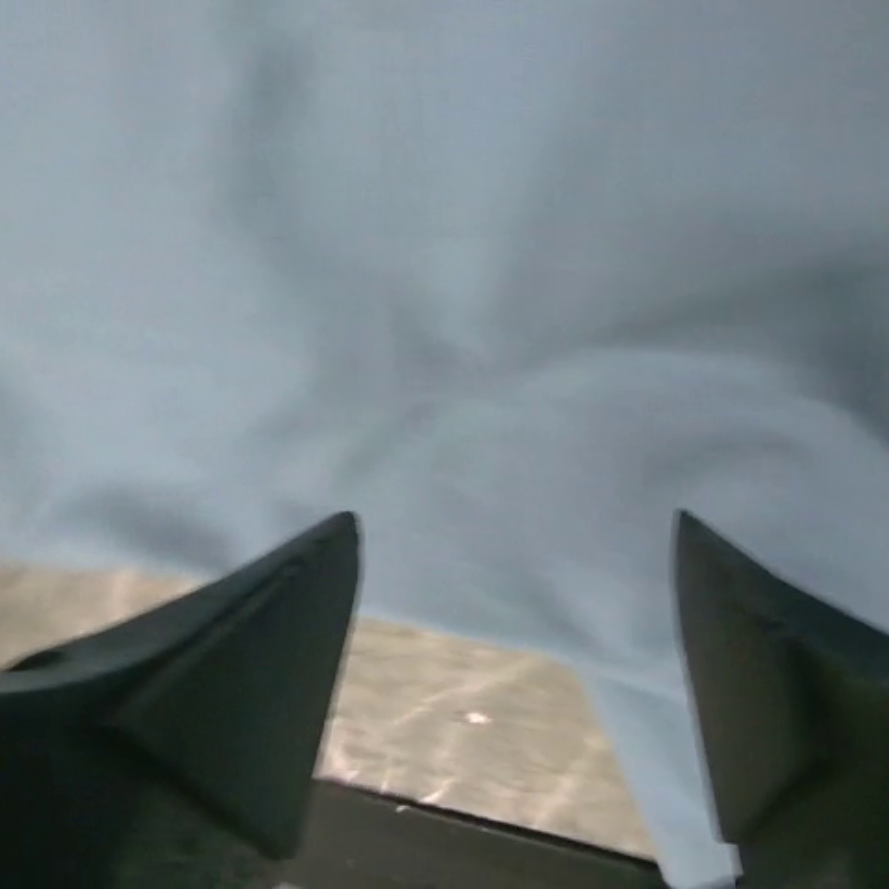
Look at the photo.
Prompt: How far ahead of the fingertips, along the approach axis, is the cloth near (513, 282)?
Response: Approx. 0.07 meters.

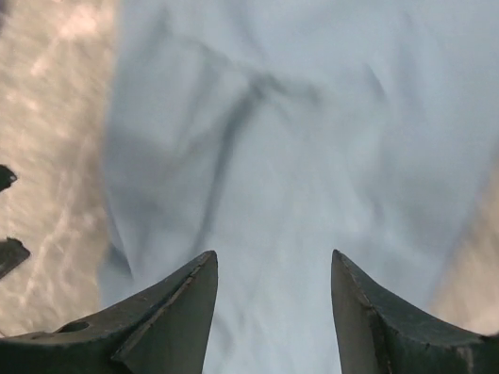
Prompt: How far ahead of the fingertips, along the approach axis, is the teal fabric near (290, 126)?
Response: Approx. 0.11 meters.

